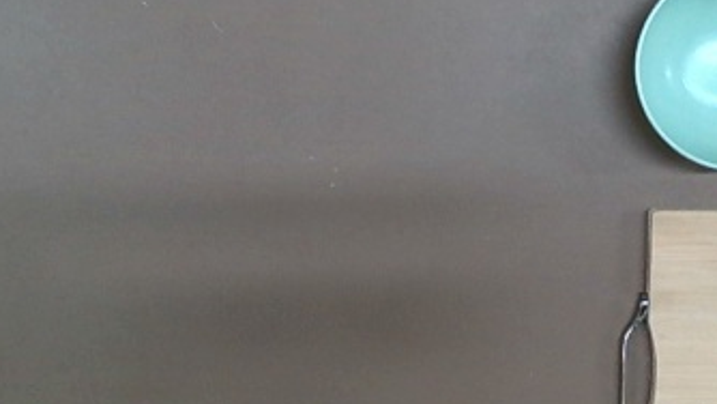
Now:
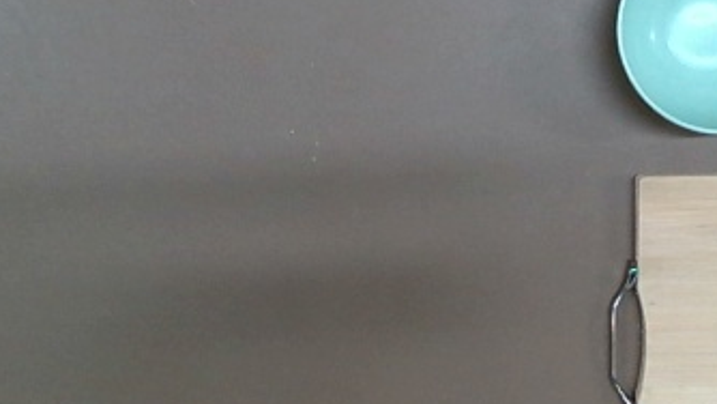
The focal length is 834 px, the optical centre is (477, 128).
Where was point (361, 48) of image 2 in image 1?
[382, 77]
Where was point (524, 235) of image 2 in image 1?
[538, 266]
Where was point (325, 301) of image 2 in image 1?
[338, 327]
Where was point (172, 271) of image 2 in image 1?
[187, 294]
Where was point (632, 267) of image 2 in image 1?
[643, 300]
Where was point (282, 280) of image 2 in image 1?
[296, 305]
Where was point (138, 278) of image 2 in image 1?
[153, 299]
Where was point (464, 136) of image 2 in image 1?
[481, 167]
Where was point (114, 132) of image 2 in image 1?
[135, 154]
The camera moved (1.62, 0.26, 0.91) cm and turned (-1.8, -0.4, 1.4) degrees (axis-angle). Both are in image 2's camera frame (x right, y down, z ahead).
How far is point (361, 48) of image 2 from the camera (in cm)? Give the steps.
Match in image 1: (382, 77)
Lens distortion: small
Corrected for the turn = (382, 77) rotated by (1.8, 0.4, -1.4) degrees = (386, 53)
Disparity in x = 386 − 361 = 25 px
Pixels from centre = 386 − 477 = -91 px
Depth = (focal length × move right − pixels from centre × move ahead) ÷ disparity = (834 × 1.62 − (-91) × 0.91) ÷ 25 = (1351.08 − (-82.81)) ÷ 25 = 1433.89 ÷ 25 = 57.4 cm
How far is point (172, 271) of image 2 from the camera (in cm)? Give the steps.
Match in image 1: (187, 294)
Lens distortion: small
Corrected for the turn = (187, 294) rotated by (1.8, 0.4, -1.4) degrees = (199, 273)
Disparity in x = 199 − 172 = 27 px
Pixels from centre = 199 − 477 = -278 px
Depth = (focal length × move right − pixels from centre × move ahead) ÷ disparity = (834 × 1.62 − (-278) × 0.91) ÷ 27 = (1351.08 − (-252.98)) ÷ 27 = 1604.06 ÷ 27 = 59.4 cm
